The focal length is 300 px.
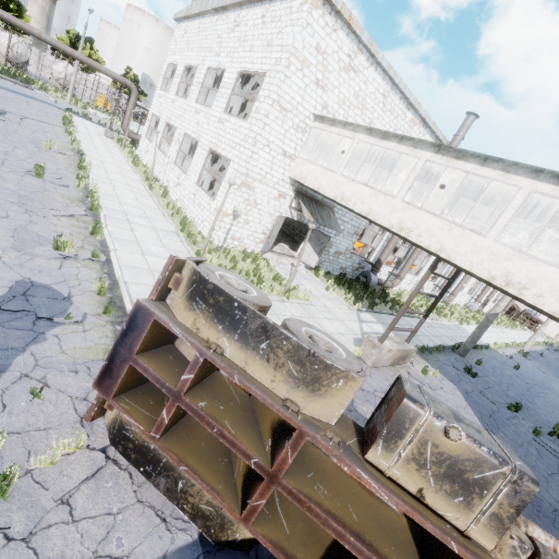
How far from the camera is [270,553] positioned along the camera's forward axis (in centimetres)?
410

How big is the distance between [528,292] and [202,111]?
17.9 metres

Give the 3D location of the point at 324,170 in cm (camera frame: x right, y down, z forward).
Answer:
(203, -486, 1305)

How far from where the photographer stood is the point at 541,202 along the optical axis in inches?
395

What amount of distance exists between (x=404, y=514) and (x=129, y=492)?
360 centimetres

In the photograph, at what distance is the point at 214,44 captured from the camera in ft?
57.2

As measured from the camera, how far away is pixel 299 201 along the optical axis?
601 inches

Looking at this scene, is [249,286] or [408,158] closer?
[249,286]

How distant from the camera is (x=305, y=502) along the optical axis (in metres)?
3.20

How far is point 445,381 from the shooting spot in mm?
12821

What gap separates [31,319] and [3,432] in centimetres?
245

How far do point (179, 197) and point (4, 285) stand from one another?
42.4 feet

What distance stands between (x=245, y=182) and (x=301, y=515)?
1265 centimetres

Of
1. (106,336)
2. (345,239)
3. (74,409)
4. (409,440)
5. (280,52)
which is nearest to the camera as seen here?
(409,440)

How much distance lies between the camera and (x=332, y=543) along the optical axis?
12.2 feet

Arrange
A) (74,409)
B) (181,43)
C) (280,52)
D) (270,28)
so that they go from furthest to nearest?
(181,43)
(270,28)
(280,52)
(74,409)

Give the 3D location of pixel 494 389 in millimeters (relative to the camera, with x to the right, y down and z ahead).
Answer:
(10988, 5591, 14940)

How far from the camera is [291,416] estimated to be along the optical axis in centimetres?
327

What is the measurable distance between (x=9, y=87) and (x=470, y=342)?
4279 cm

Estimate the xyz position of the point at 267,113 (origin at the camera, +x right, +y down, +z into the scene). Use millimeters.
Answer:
(-503, -7157, 12630)

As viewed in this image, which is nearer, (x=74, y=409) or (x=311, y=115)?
(x=74, y=409)

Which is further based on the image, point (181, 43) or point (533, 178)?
point (181, 43)

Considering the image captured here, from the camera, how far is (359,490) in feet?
12.4
